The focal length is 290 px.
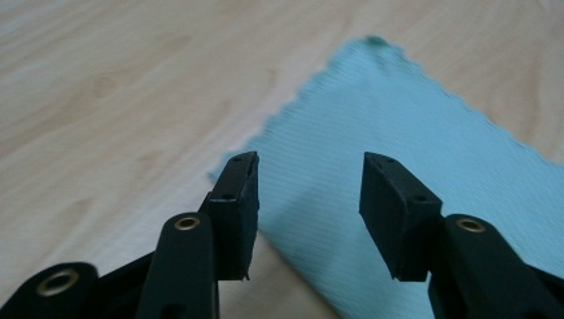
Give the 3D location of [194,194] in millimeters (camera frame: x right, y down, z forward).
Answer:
(-41, 16, 137)

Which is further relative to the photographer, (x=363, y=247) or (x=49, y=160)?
(x=49, y=160)

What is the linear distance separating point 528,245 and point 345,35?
14.3cm

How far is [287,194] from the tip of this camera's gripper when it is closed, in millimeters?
25

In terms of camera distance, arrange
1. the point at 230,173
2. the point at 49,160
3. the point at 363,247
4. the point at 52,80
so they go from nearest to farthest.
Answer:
1. the point at 230,173
2. the point at 363,247
3. the point at 49,160
4. the point at 52,80

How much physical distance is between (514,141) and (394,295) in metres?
0.100

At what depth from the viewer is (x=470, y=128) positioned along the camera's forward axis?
0.148 meters

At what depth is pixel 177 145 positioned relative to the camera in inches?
5.85

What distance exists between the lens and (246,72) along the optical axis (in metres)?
0.168

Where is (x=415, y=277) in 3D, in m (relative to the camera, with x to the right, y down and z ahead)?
(0.035, 0.031, 0.076)

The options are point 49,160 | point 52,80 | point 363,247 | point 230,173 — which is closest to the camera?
point 230,173

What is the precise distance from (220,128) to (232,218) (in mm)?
87

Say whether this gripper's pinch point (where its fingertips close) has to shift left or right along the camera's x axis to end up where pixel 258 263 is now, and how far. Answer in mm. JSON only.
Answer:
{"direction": "left", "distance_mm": 20}

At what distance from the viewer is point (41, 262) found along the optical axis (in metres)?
0.125

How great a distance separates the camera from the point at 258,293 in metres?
0.118

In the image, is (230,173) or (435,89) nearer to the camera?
(230,173)

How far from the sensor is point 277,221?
13.0 cm

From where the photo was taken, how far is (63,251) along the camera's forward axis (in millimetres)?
127

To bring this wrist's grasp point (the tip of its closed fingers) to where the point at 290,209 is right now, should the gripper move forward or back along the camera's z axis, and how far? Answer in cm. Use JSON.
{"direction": "forward", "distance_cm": 1.9}

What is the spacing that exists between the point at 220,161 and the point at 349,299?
0.279 feet

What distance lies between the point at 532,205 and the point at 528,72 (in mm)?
82

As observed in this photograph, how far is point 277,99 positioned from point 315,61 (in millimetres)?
35

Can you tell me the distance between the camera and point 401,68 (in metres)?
0.166

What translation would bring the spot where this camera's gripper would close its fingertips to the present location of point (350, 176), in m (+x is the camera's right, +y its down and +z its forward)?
(0.023, 0.000, 0.025)

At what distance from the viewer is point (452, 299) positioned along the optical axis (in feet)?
0.199

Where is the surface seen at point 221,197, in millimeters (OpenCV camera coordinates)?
(-16, 10, 75)
